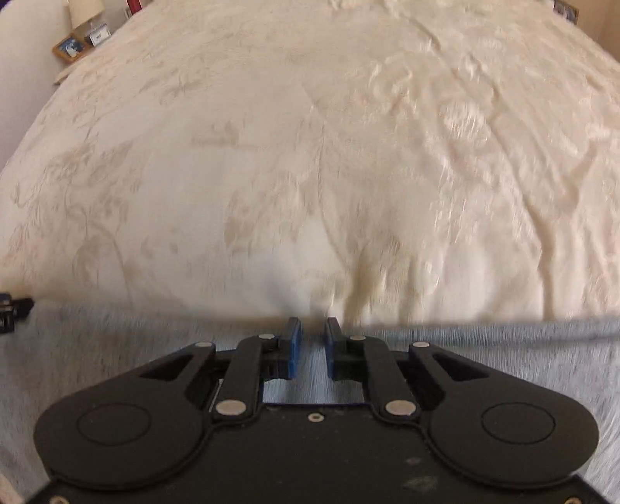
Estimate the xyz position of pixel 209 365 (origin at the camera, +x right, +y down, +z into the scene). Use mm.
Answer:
(-33, 33, 80)

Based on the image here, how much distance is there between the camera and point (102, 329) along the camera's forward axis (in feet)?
0.495

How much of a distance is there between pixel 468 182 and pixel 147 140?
283mm

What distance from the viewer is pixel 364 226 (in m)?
0.172

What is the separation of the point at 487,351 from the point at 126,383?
16.8cm

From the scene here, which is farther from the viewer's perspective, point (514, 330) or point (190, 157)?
point (190, 157)

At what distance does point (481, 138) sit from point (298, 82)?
0.182 metres

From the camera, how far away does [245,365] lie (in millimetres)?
77

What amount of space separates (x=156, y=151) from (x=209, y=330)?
0.174 meters

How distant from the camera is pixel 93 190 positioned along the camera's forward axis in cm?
20.8

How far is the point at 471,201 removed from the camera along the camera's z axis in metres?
0.177

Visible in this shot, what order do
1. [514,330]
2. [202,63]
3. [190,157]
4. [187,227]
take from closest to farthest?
[514,330]
[187,227]
[190,157]
[202,63]

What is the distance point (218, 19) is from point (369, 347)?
0.672 meters

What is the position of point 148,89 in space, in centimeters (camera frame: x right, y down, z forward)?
(-22.4, -22.2, 28.8)

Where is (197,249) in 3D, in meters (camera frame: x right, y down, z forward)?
(-0.075, -0.005, 0.171)

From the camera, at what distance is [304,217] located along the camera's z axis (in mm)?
177

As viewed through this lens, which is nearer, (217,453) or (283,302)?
(217,453)

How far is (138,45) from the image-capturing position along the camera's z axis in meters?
0.441

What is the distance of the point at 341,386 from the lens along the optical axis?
0.128 metres

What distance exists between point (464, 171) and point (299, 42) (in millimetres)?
288

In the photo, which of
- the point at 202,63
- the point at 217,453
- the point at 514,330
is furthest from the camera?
the point at 202,63

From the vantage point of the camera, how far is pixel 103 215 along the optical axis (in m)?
0.192

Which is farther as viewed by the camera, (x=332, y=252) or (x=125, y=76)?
(x=125, y=76)
